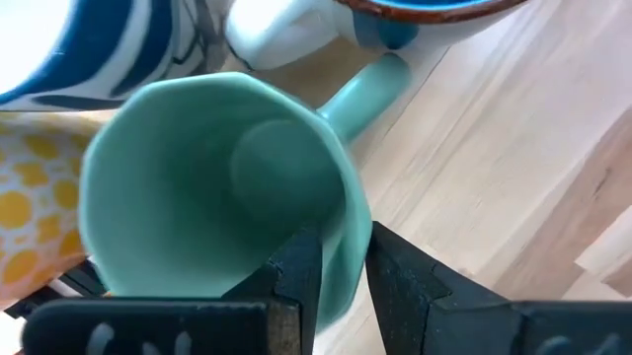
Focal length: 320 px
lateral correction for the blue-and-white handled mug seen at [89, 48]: Left.
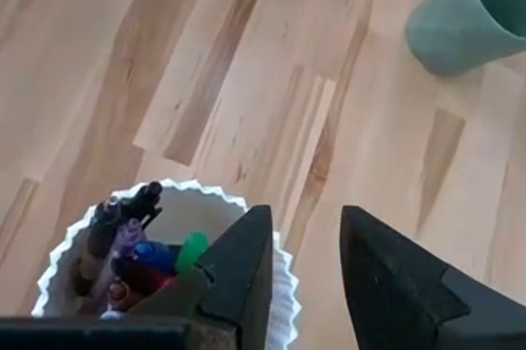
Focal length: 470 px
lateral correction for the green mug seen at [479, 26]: Right.
